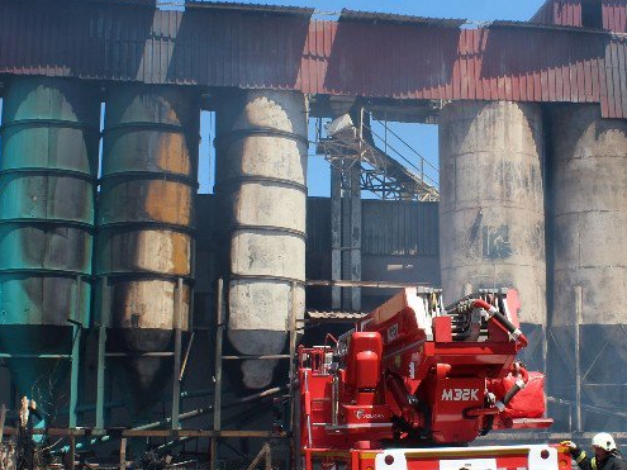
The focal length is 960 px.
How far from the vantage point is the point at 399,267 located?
2918 centimetres

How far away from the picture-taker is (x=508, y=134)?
26844mm

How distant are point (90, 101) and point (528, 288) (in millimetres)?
12874

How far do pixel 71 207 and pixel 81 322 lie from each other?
301 centimetres

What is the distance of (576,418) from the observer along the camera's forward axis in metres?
25.6

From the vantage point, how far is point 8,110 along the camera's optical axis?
26.6 m

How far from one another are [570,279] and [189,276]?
34.5 feet

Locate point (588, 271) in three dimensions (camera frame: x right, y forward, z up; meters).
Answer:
(7.69, 26.35, -1.03)

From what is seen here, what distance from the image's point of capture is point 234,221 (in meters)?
25.7

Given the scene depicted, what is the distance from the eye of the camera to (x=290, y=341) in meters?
25.4

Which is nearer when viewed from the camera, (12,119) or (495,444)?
(495,444)

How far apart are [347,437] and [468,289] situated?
14.8 meters

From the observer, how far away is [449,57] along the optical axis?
27.8 meters

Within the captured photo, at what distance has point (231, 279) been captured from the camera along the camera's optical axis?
25606 millimetres

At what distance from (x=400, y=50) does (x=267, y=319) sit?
8.86m

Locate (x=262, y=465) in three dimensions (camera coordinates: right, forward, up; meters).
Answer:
(-1.23, 23.73, -5.66)

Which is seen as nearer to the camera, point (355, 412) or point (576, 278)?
point (355, 412)

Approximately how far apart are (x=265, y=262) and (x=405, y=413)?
49.7ft

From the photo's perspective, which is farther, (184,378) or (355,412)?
(184,378)

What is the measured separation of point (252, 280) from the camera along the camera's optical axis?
25393mm

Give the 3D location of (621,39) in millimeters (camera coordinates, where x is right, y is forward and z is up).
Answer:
(9252, 28347, 5880)
